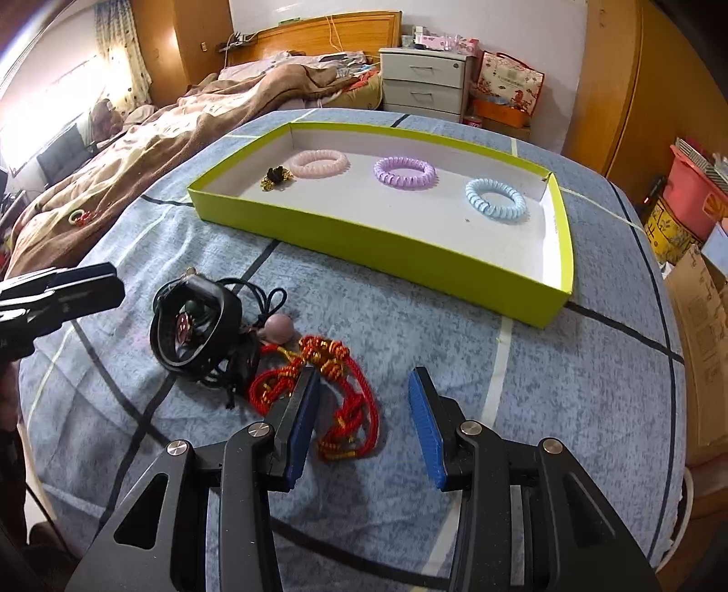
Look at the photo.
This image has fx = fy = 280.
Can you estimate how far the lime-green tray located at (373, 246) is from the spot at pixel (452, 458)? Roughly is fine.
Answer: Approx. 4 in
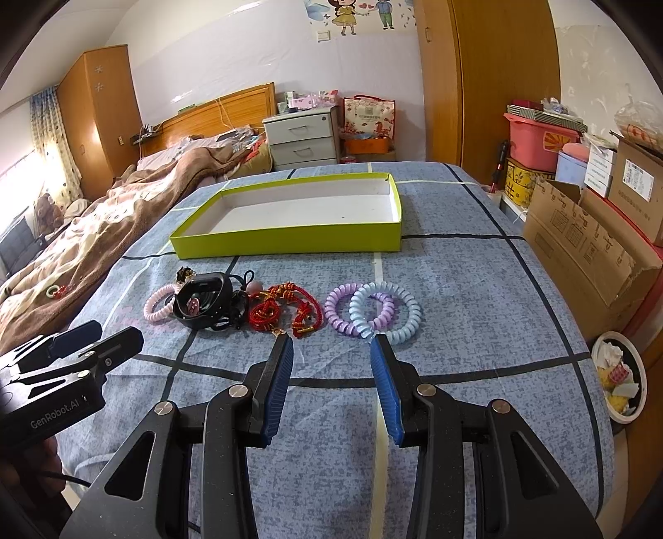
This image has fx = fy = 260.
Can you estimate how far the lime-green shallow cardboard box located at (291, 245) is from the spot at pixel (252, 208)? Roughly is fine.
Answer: Approx. 6 in
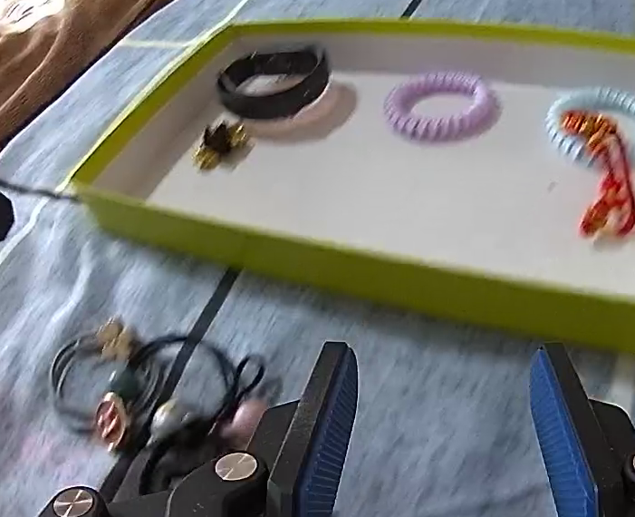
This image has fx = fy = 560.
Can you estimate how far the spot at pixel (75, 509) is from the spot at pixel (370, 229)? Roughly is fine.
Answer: Approx. 7 in
